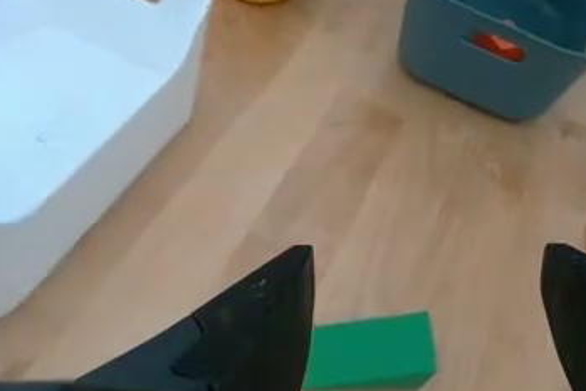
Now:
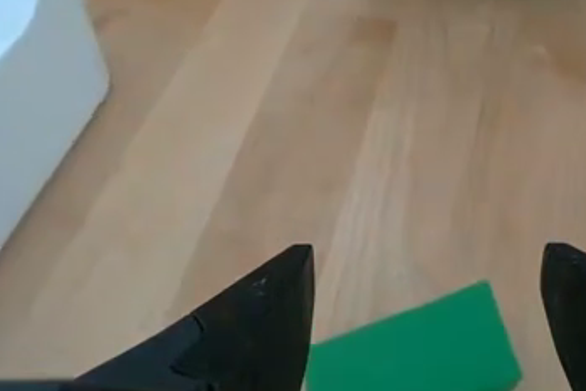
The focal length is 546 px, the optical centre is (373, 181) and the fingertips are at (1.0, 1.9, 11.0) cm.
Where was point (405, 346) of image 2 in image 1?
[370, 339]
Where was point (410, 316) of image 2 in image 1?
[374, 322]
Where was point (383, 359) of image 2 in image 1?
[355, 344]
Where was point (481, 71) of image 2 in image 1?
[452, 171]
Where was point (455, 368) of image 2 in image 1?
[398, 358]
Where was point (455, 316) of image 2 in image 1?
[402, 328]
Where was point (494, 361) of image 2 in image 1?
[421, 360]
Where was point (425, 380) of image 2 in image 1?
[378, 361]
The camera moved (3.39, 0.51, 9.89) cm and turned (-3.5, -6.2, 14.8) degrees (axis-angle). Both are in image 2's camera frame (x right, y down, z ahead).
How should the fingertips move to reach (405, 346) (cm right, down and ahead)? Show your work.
Match in image 1: (370, 339)
Lens distortion: small
Corrected for the turn = (370, 339) rotated by (3.5, 6.2, -14.8) degrees = (464, 293)
Parallax in x = 464 - 405 = 59 px
Pixels from centre = 464 - 373 = 91 px
Depth = (focal length * move right - pixels from centre * move ahead) / parallax = (546 * 3.39 - 91 * 9.89) / 59 = (1850.94 - 899.99) / 59 = 950.95 / 59 = 16.1 cm
Right of the camera = (x - centre x) * depth / focal length = (405 - 373) * 16.1 / 546 = 0.9 cm
Down from the camera = (y - centre y) * depth / focal length = (346 - 181) * 16.1 / 546 = 4.9 cm
Offset = (right, down, depth) - fingertips = (0.9, 4.9, 16.1) - (1.0, 1.9, 11.0) = (-0.1, 3.0, 5.1) cm
Between the fingers? no
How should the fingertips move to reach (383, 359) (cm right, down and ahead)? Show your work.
Match in image 1: (355, 344)
Lens distortion: small
Corrected for the turn = (355, 344) rotated by (3.5, 6.2, -14.8) degrees = (451, 301)
Parallax in x = 451 - 383 = 68 px
Pixels from centre = 451 - 373 = 78 px
Depth = (focal length * move right - pixels from centre * move ahead) / parallax = (546 * 3.39 - 78 * 9.89) / 68 = (1850.94 - 771.42) / 68 = 1079.52 / 68 = 15.9 cm
Right of the camera = (x - centre x) * depth / focal length = (383 - 373) * 15.9 / 546 = 0.3 cm
Down from the camera = (y - centre y) * depth / focal length = (359 - 181) * 15.9 / 546 = 5.2 cm
Offset = (right, down, depth) - fingertips = (0.3, 5.2, 15.9) - (1.0, 1.9, 11.0) = (-0.7, 3.3, 4.9) cm
Between the fingers? no
